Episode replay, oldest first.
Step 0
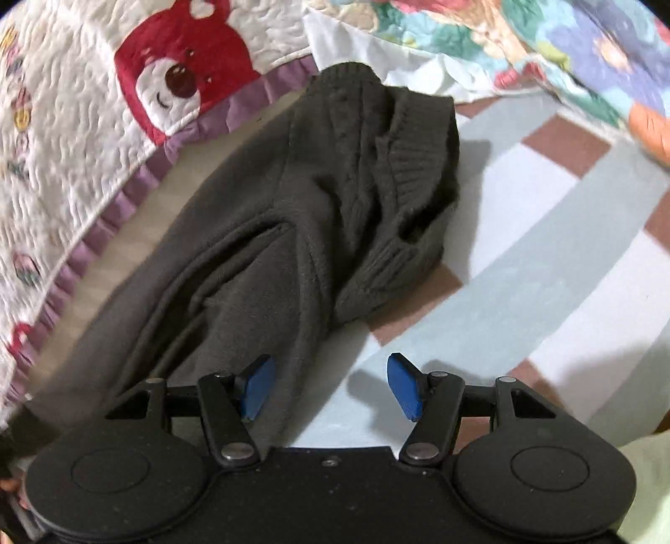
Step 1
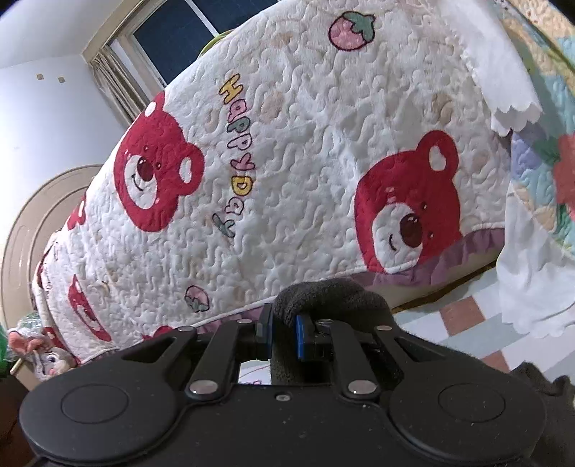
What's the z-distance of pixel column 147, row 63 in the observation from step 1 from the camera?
223.9 cm
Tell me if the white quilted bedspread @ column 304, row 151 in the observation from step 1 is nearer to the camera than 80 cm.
yes
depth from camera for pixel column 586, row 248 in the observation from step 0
15.4 cm
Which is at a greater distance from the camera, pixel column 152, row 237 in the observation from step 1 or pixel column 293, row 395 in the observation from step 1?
pixel column 152, row 237 in the observation from step 1
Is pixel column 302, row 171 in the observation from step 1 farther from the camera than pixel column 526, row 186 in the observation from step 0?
yes
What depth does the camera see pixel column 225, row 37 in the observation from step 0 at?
29.2 cm
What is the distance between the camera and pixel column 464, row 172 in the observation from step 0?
23.4 cm
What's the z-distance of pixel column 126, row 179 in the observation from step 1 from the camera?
46.9 cm
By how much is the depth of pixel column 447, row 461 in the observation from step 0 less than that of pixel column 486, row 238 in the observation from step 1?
30.8 cm
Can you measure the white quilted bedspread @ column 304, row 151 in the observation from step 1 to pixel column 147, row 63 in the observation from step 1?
318.4 cm
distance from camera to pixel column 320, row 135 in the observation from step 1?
34.5 cm
